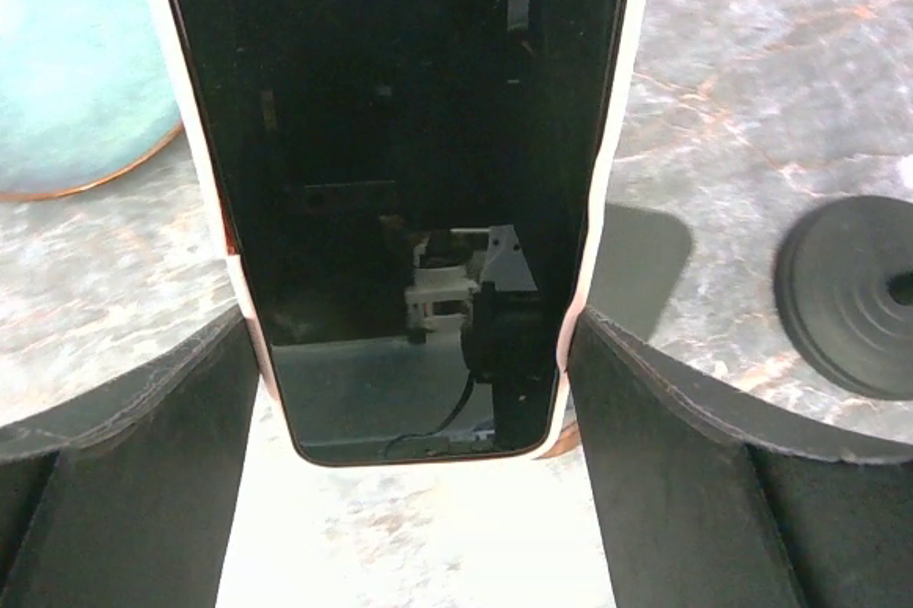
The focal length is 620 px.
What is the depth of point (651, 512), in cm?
9.4
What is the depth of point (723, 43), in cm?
38.2
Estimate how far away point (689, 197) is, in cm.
35.6
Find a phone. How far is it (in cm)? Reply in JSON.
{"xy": [399, 38], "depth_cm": 9.8}
